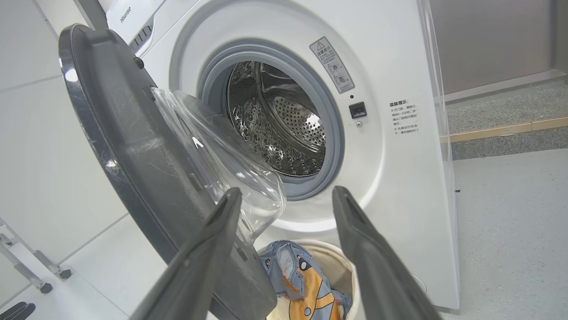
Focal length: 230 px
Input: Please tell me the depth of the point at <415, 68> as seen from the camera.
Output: 26.6 cm
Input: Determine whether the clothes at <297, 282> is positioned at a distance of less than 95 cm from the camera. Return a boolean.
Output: True
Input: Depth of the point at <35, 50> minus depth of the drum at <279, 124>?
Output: 60.8 cm
